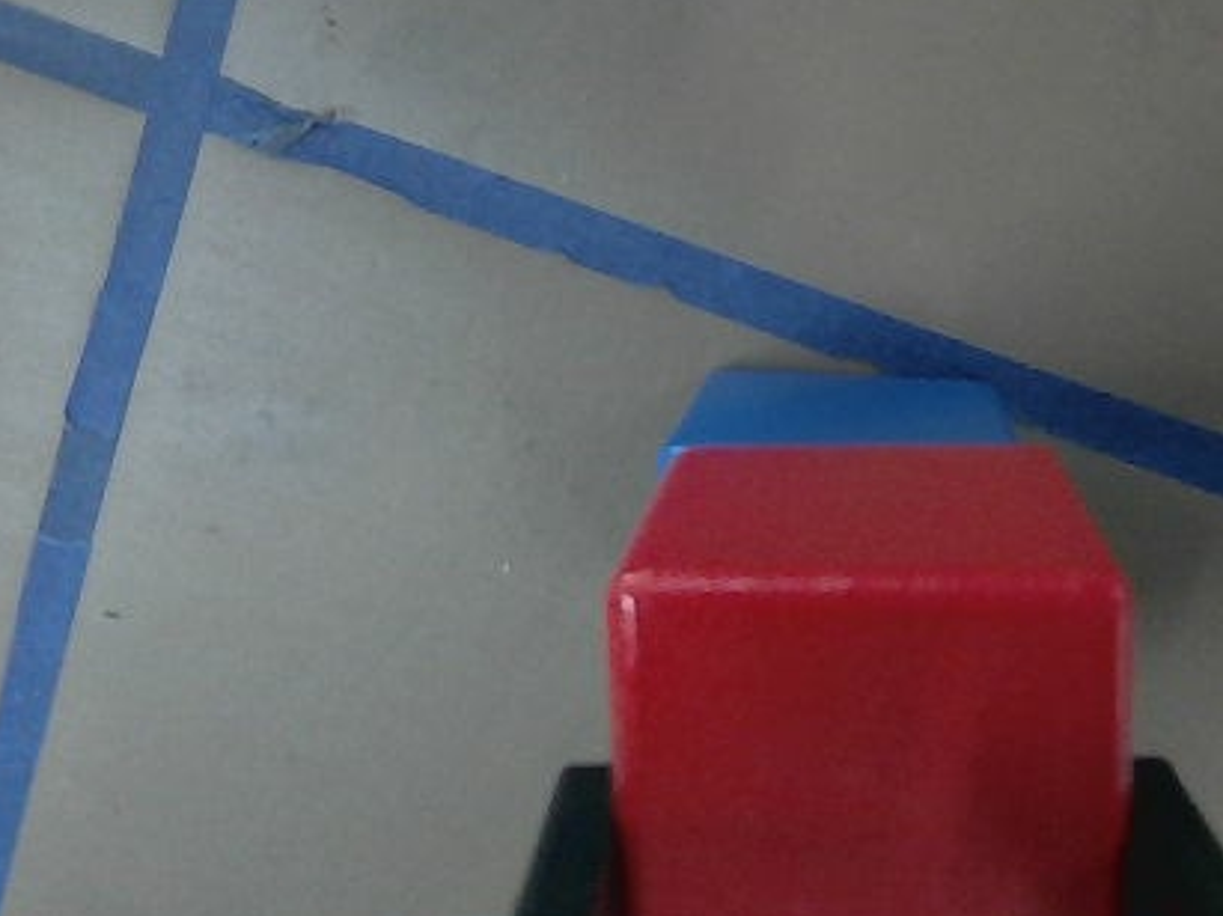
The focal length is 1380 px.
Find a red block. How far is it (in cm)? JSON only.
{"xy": [867, 637], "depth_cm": 13.3}
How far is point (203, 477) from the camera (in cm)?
24.3
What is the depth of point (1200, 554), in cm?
23.1
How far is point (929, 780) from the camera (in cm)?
13.4
